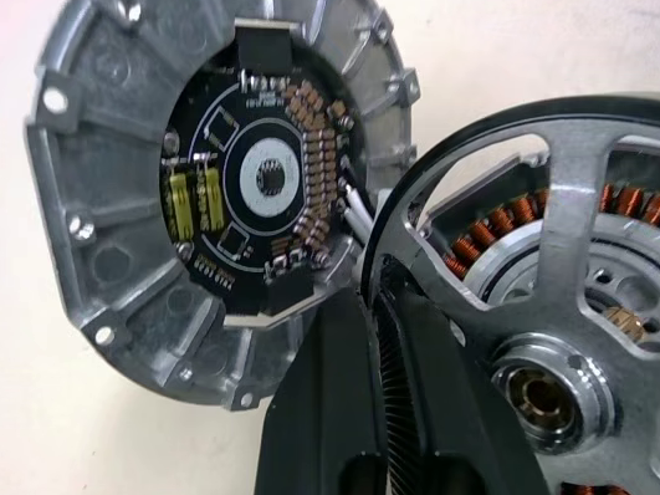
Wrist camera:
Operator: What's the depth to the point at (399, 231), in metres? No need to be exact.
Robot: ~0.10 metres
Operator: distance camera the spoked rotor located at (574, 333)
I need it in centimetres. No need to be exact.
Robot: ~8 centimetres
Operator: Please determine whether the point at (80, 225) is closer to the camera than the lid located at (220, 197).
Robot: yes
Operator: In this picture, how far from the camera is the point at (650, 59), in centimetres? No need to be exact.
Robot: ~16 centimetres
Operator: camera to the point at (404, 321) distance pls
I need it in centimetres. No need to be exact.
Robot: ~8 centimetres
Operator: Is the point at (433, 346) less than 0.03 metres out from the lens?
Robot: no
